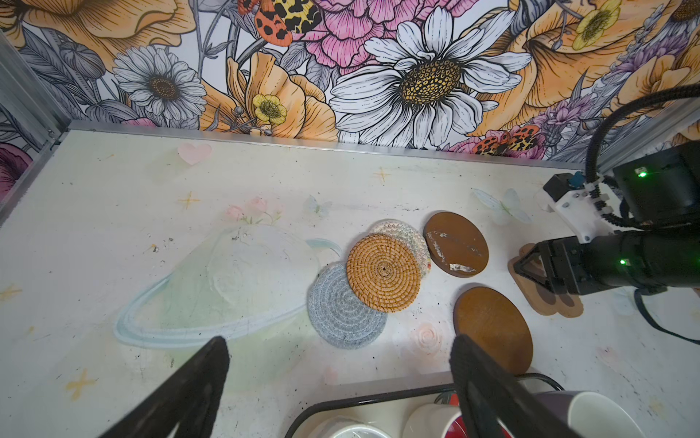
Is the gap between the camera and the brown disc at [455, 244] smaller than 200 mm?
Nope.
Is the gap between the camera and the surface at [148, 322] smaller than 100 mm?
Nope.
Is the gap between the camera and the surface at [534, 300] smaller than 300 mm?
Nope.
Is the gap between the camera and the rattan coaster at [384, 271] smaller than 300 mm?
Nope.
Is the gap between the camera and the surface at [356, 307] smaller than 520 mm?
Yep.
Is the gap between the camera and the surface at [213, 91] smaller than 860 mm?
Yep.
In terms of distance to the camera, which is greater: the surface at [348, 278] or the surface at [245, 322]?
My answer is the surface at [348, 278].
